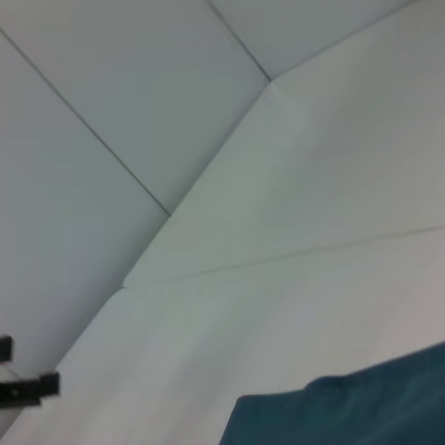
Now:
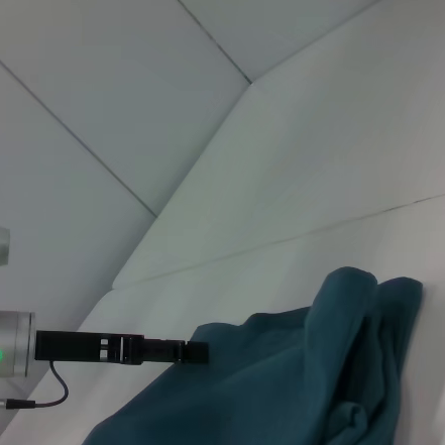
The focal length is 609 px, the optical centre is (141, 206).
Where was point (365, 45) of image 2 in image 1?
[395, 50]
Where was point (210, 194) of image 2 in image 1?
[227, 196]
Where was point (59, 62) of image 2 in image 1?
[77, 52]
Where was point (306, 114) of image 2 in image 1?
[331, 119]
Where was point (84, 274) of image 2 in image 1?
[94, 271]
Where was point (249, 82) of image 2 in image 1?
[269, 79]
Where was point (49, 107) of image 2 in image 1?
[66, 98]
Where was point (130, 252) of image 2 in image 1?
[142, 250]
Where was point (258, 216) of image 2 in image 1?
[280, 224]
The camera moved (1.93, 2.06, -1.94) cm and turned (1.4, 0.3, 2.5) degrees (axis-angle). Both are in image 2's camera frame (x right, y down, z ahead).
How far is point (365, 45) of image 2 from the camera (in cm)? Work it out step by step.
Same point in image 1: (395, 50)
Lens distortion: small
With the camera's turn undone = (395, 50) rotated by (-1.4, -0.3, -2.5) degrees = (383, 55)
Disparity in x = 383 - 365 = 18 px
Pixels from centre = 383 - 141 = 242 px
Depth = (focal length * move right - pixels from centre * move ahead) / disparity = (609 * 1.93 - 242 * (-1.94)) / 18 = (1175.37 - (-469.48)) / 18 = 1644.85 / 18 = 91.4 cm
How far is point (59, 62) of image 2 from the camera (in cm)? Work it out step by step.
Same point in image 1: (77, 52)
Lens distortion: small
With the camera's turn undone = (77, 52) rotated by (-1.4, -0.3, -2.5) degrees = (68, 71)
Disparity in x = 68 - 59 = 9 px, too small to triangulate
Depth ~ 113.8 cm
